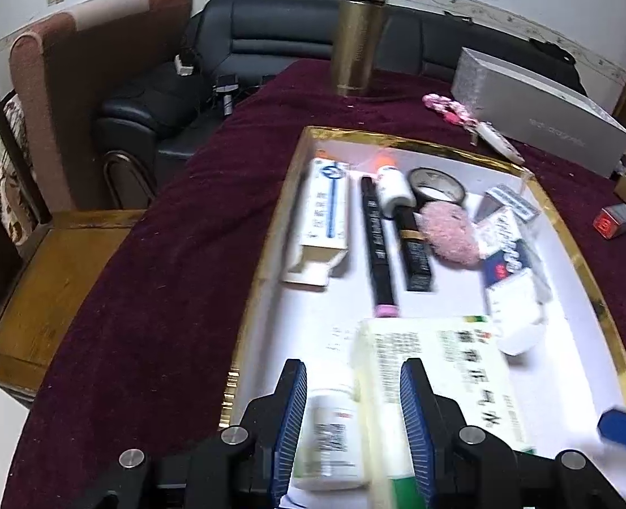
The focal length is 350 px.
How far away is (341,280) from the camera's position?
22.7 centimetres

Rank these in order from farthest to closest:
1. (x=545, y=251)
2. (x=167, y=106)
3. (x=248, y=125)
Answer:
(x=167, y=106), (x=248, y=125), (x=545, y=251)

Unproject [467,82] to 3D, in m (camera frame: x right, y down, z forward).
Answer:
(0.239, -0.284, 0.470)

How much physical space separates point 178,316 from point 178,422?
0.07 m

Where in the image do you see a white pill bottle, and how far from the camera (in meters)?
(329, 432), 0.126 meters

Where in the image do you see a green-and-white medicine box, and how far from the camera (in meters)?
(456,381), 0.134 meters

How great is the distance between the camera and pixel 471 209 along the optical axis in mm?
300

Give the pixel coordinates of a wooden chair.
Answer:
(43, 285)

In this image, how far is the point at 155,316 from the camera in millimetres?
192

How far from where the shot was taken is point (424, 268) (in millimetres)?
217

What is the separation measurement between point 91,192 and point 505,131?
4.355ft

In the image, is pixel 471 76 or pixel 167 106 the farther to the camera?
pixel 167 106

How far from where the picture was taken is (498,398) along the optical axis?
128mm

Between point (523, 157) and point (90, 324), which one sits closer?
point (90, 324)

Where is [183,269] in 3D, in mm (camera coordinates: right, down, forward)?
(-85, 8, 217)

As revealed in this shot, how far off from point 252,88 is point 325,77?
900 millimetres

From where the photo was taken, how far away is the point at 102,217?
663mm

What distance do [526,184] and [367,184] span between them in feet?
0.55

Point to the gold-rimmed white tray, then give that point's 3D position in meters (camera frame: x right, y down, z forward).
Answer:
(258, 296), at (-0.028, 0.021, 0.172)

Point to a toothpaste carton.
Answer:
(326, 217)

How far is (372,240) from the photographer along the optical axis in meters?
0.24

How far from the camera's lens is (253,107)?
0.41m

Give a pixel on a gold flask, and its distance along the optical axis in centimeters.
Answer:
[360, 41], 42.1 centimeters
